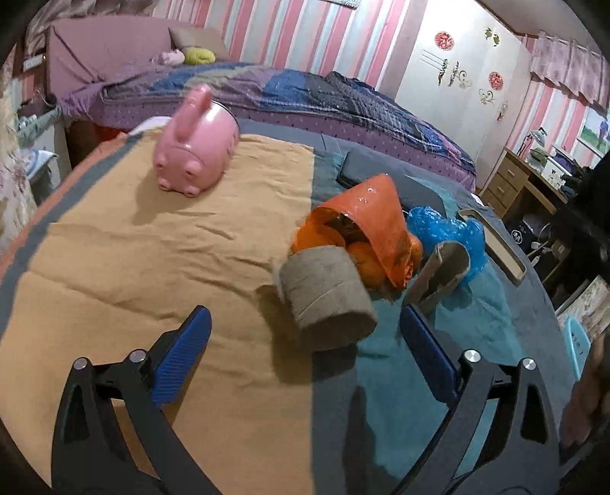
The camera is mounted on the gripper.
Q: What's the range from the camera to pixel 275,398, in centimetres? Digits only.
A: 9.9
Q: Distance from camera: which is greater, pixel 207,176 or pixel 386,93?
A: pixel 386,93
Q: Say the depth of pixel 405,199. Give it in centimetres. Digits only.
A: 26.0
Q: Is pixel 435,137 nearer than 54 cm to the camera or not?
A: No
Q: What's the distance from my viewpoint to pixel 308,193, in centimetres? Digits only.
A: 23.5
Q: How far does pixel 339,95 lie from the point of view of this shot, in centimetres? Digits only.
A: 80.1
